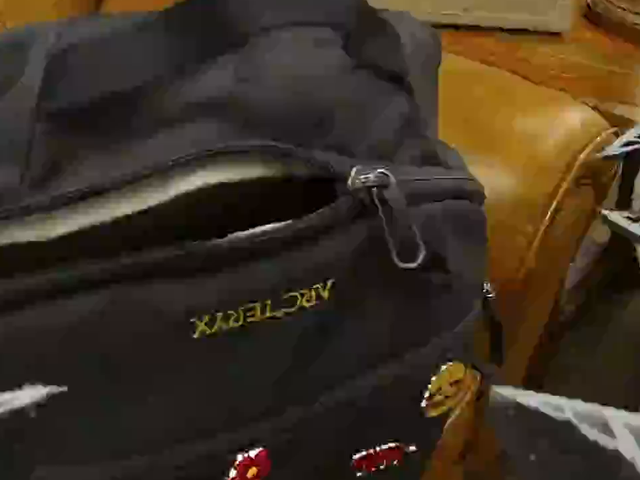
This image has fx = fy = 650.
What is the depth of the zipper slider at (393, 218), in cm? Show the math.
Real size ≈ 3.9 cm
Edge pixels: (362, 166), (421, 264)
Size in the image = sqrt((421 - 362)^2 + (264 - 166)^2) = 114 px
Distance from the camera = focal length * real size / size in the image = 650 * 3.9 / 114 = 22.2 cm
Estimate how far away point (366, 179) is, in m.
0.211
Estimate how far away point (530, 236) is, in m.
0.541
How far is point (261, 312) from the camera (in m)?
0.201
